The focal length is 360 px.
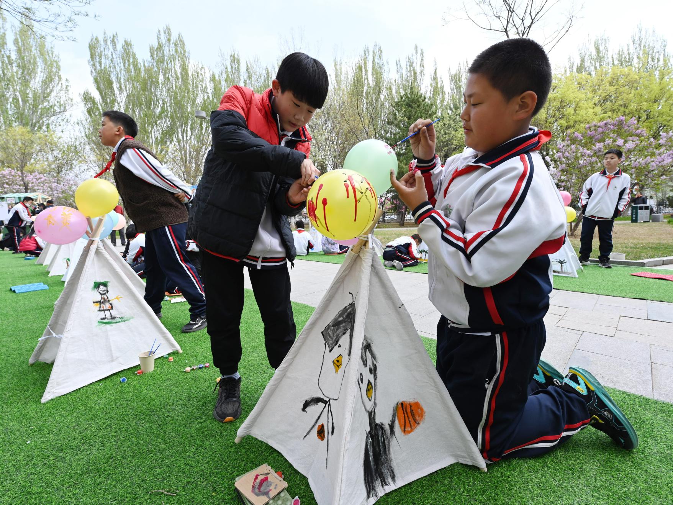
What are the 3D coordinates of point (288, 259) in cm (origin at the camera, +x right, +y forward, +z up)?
(-28, 211, -4)

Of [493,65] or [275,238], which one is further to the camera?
[275,238]

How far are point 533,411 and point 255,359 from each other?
6.40 ft

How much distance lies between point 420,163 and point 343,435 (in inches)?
47.9

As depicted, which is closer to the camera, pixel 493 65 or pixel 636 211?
pixel 493 65

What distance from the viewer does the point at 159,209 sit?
10.7 ft

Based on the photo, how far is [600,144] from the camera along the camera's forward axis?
1198 cm

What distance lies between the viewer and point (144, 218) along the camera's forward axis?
3.26 metres

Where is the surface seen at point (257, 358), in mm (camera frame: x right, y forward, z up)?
(-623, 2870, -832)

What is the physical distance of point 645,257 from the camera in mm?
7355

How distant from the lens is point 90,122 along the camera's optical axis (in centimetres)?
2274

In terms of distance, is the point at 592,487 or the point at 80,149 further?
the point at 80,149

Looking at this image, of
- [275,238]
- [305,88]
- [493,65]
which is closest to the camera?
[493,65]

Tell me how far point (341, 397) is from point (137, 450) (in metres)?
1.16

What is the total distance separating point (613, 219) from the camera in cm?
670

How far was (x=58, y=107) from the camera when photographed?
23.4 metres

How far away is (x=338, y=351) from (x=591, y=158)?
1362 cm

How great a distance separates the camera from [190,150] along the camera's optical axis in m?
23.4

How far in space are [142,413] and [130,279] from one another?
5.84ft

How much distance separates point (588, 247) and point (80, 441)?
8086 mm

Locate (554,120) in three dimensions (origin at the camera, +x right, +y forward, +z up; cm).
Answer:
(827, 1384, 503)

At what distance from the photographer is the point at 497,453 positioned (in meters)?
1.56

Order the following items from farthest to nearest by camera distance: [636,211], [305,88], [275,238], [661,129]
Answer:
[636,211], [661,129], [275,238], [305,88]
